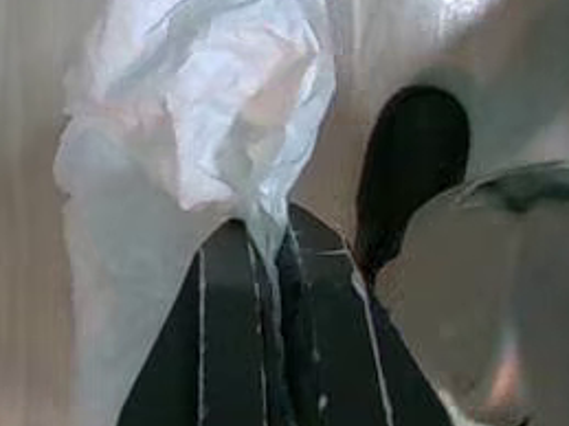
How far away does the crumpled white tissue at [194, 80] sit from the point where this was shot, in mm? 107
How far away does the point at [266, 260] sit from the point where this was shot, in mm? 96
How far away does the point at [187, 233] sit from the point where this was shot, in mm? 110
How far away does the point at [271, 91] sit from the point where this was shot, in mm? 107
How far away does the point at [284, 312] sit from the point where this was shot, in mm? 91
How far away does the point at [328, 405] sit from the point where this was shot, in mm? 77
